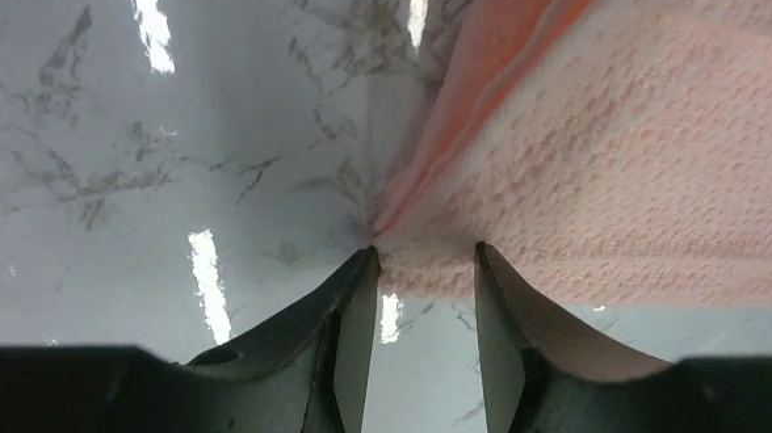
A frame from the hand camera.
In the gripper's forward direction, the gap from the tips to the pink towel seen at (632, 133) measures 2cm.
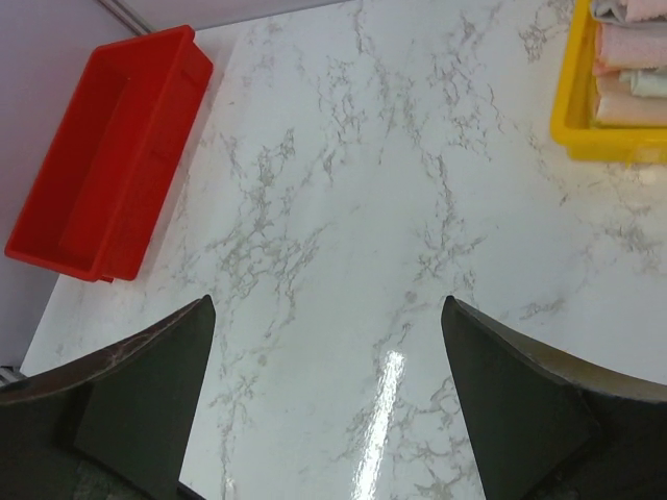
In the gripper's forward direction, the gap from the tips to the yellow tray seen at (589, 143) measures 21cm.
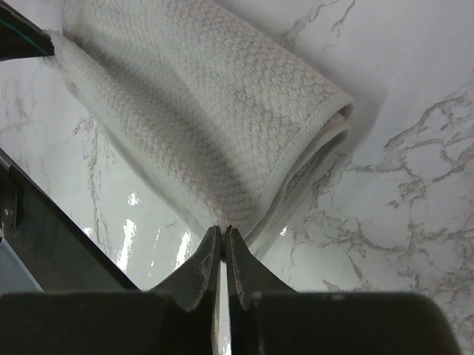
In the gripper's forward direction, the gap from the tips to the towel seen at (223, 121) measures 6cm.
